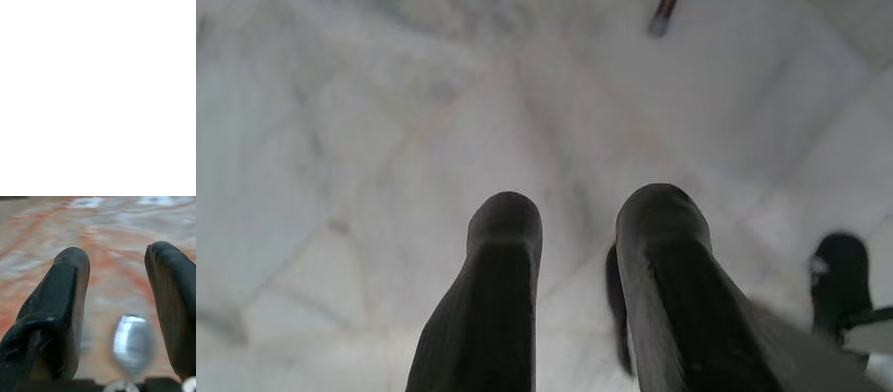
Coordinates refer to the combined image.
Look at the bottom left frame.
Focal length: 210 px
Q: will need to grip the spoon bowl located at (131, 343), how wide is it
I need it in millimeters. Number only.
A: 36
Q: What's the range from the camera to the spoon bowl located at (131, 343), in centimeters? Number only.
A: 18.6
